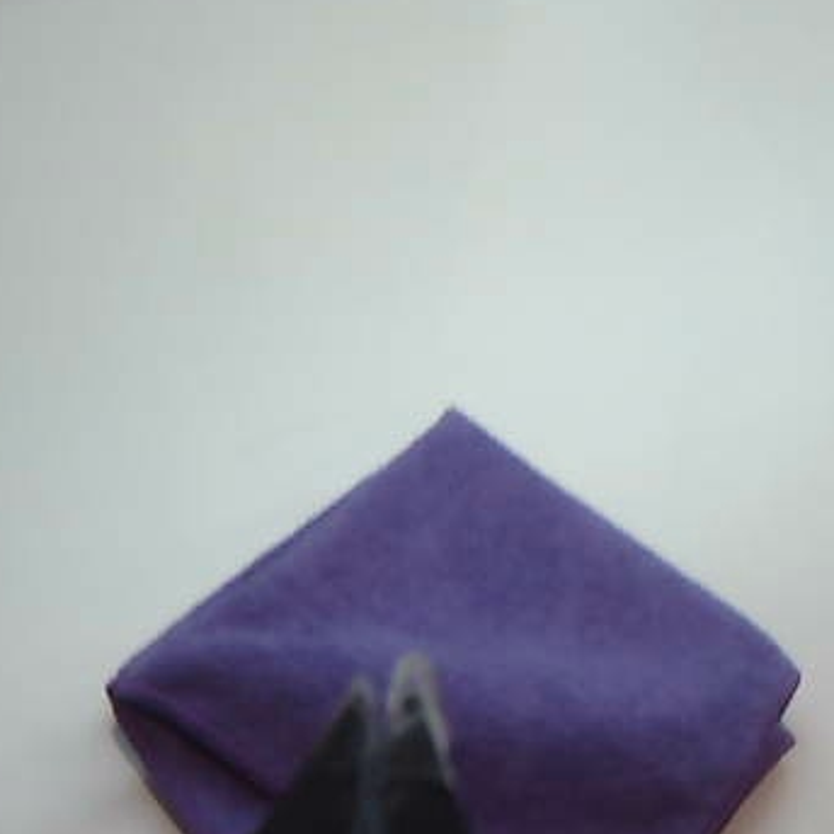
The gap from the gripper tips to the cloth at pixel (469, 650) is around 23 cm.
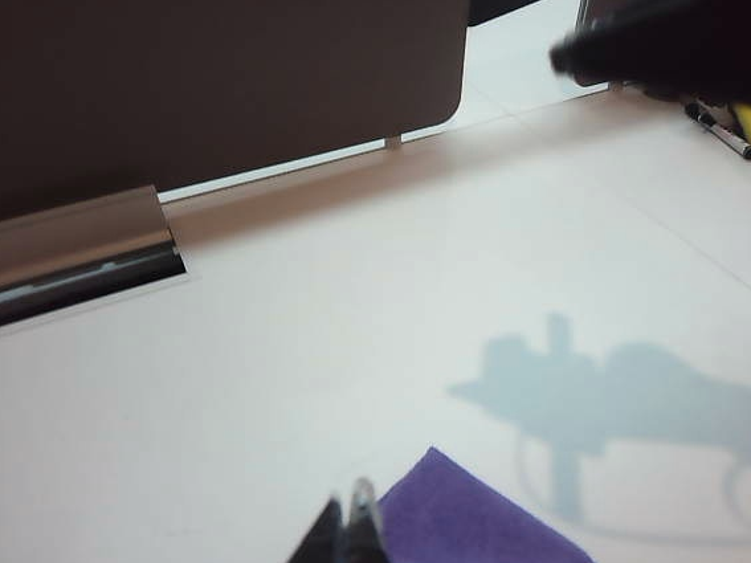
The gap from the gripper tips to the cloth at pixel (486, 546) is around 35 cm.
